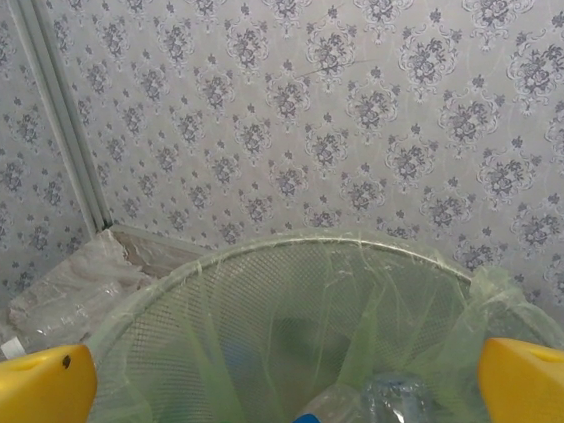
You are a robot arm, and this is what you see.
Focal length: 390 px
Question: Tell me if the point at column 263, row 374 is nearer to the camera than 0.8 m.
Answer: Yes

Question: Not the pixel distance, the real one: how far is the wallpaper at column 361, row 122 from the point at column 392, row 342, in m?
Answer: About 0.301 m

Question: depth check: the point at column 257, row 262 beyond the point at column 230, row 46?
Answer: No

